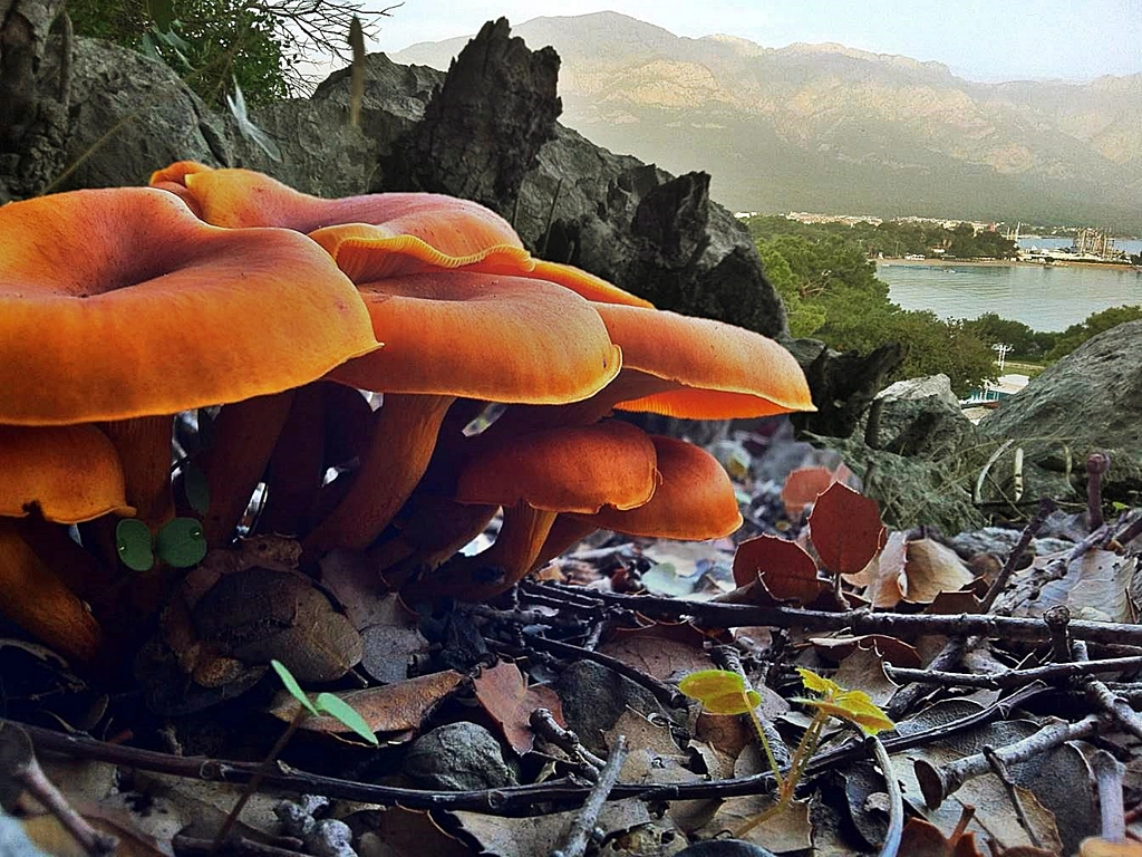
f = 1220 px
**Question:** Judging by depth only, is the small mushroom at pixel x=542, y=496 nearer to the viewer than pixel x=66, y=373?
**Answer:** No

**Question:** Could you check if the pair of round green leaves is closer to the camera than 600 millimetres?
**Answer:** Yes

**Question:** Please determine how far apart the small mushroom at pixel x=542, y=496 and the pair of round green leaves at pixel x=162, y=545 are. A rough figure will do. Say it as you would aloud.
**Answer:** Seventy-five millimetres

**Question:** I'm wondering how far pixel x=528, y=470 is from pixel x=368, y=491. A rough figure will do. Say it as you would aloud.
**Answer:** Thirty-five millimetres

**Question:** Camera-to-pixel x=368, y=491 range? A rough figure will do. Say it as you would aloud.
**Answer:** Two hundred fifty-nine millimetres

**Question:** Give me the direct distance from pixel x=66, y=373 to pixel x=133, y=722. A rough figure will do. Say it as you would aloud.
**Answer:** Seventy-seven millimetres

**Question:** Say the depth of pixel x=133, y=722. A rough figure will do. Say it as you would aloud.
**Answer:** Two hundred thirty-six millimetres

